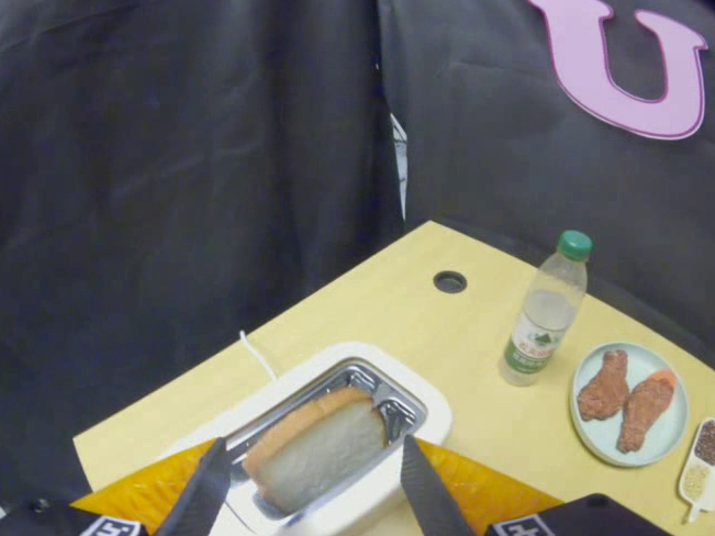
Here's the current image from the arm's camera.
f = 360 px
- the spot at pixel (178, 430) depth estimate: 0.363m
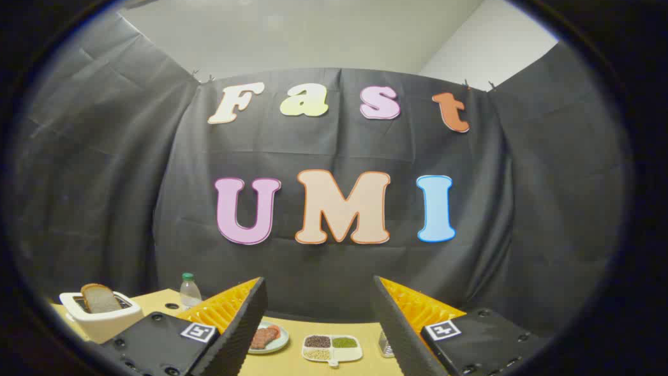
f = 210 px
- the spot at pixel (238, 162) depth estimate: 0.809m
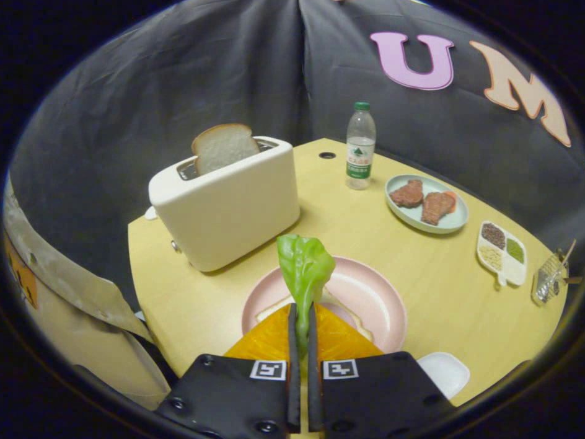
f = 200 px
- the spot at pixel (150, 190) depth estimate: 0.228m
